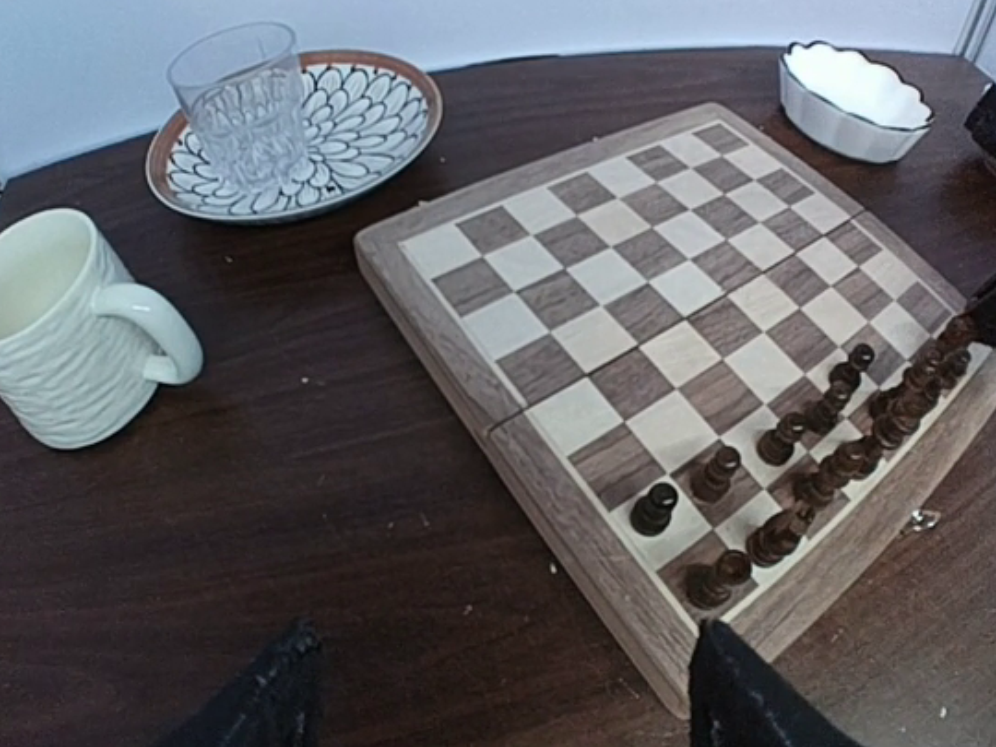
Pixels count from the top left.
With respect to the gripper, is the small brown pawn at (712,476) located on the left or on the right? The answer is right.
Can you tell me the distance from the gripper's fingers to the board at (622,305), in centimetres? Distance is 22 cm.
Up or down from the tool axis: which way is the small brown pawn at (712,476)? Move down.
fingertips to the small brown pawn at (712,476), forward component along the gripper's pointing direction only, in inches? 5 in or so.
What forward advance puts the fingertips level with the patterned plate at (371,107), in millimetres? 402 mm from the fingertips.
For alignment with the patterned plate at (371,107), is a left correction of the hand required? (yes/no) Yes
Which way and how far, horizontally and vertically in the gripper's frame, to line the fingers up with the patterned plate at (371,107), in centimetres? Move the gripper 10 cm left and 6 cm up.
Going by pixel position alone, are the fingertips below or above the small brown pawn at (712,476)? The fingertips appear below the small brown pawn at (712,476) in the picture.
